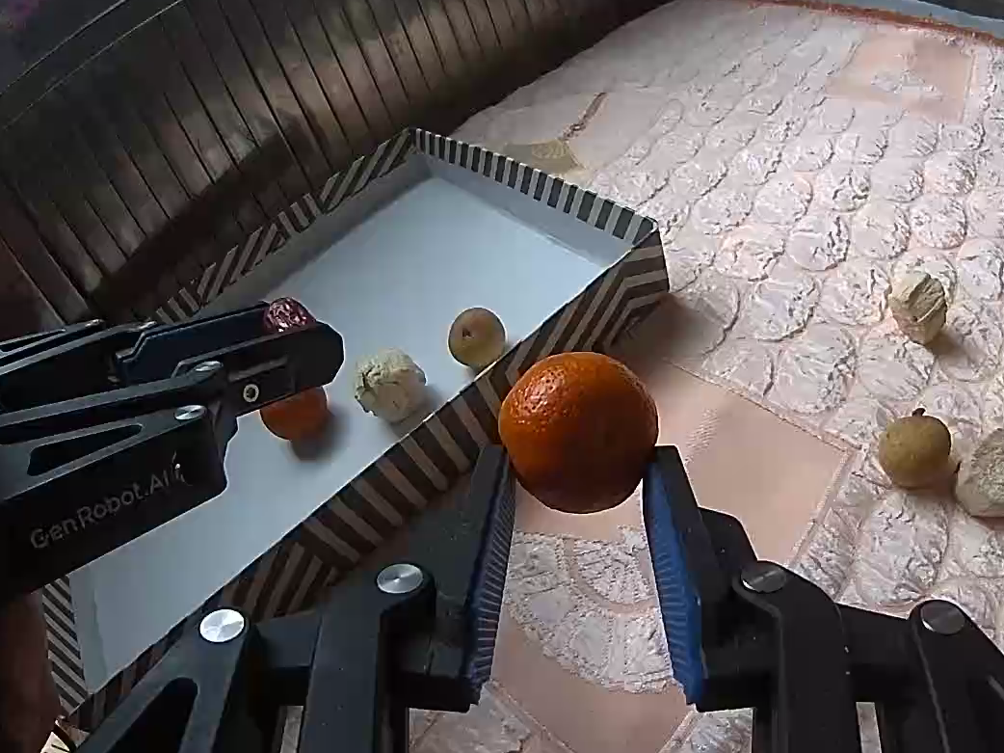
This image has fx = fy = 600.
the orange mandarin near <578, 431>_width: 1.2 inches
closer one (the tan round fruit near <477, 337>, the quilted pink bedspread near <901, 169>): the tan round fruit
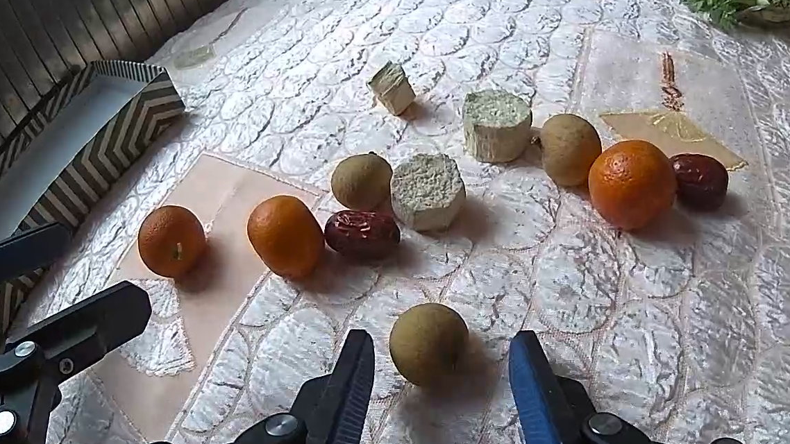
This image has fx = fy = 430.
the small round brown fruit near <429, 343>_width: 0.9 inches
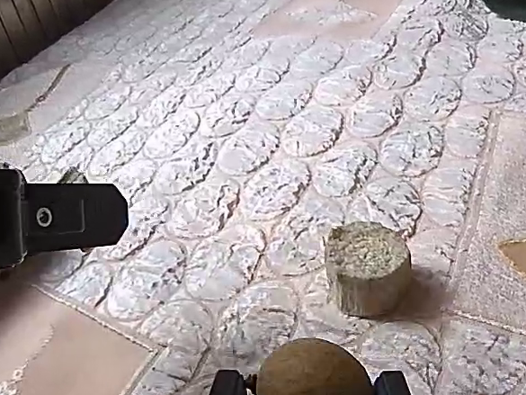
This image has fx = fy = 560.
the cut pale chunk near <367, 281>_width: 1.1 inches
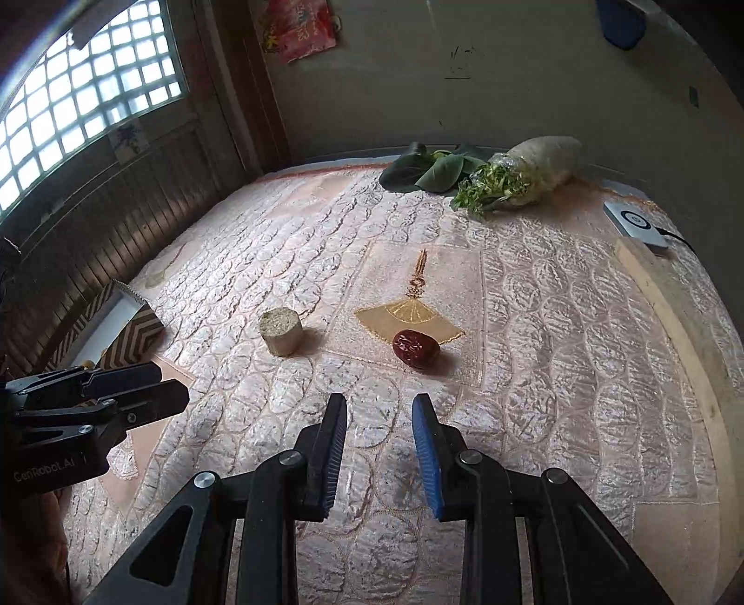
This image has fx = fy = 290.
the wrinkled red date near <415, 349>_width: 1.1 inches
